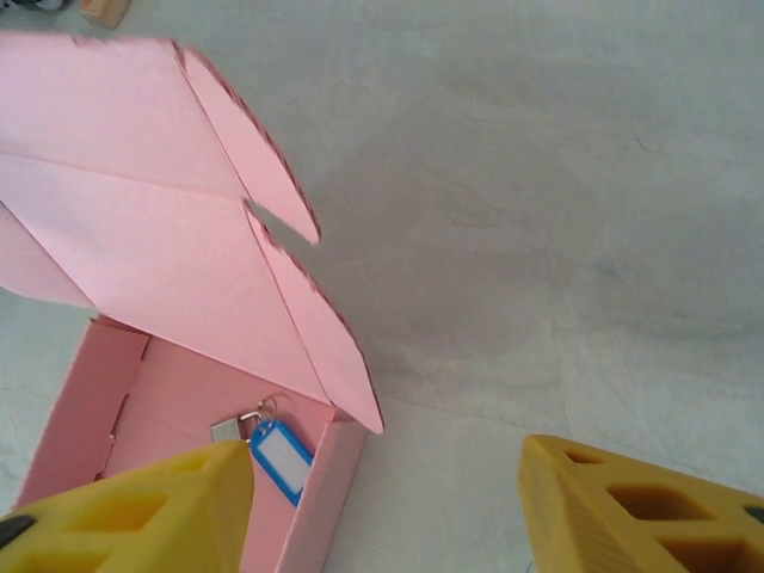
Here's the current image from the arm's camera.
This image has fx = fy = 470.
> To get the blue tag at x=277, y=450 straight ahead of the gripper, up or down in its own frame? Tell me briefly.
It's down in the gripper's frame.
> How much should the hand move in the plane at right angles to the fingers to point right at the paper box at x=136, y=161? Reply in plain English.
Needs 6.5 cm to the left and 4.8 cm up to point at the paper box at x=136, y=161.
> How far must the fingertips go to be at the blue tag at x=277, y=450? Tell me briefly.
I estimate 15.2 cm.
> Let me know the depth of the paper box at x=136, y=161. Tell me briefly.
I'd estimate 12.3 cm.
